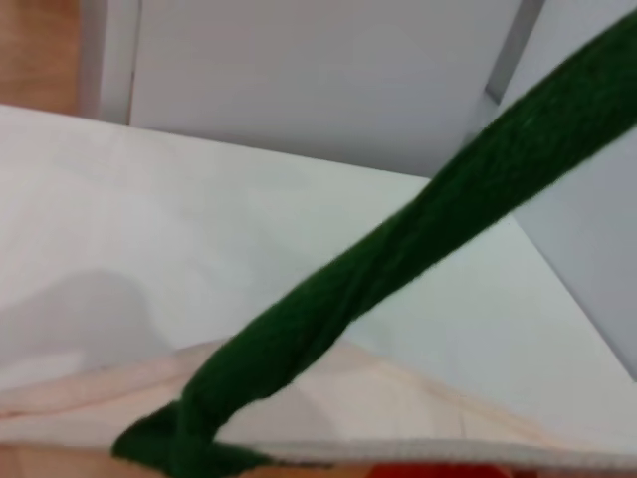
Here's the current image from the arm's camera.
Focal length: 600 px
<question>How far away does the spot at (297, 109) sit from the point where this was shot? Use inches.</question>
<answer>24.9</answer>
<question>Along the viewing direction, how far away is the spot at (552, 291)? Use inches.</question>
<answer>20.8</answer>
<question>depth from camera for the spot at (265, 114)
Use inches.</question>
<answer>24.8</answer>
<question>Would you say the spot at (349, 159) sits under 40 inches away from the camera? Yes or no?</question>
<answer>Yes.</answer>
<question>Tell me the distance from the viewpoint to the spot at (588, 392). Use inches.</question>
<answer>16.9</answer>
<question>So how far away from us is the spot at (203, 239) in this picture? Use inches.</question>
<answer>18.3</answer>
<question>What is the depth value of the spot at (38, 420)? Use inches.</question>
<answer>11.9</answer>
